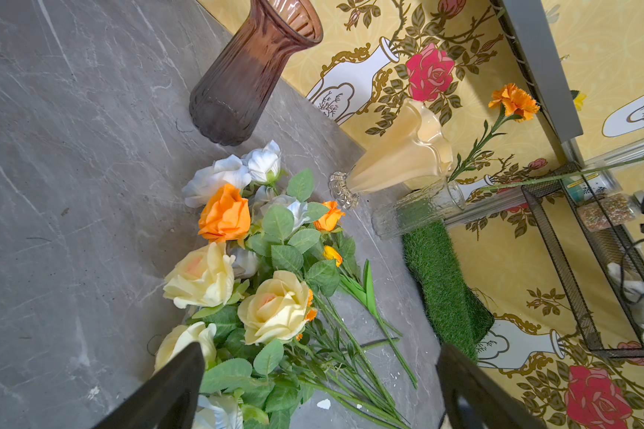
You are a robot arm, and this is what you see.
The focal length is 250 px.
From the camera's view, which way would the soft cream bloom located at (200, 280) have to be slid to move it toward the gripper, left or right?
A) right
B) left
A
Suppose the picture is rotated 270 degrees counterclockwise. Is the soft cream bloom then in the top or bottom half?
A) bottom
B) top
B
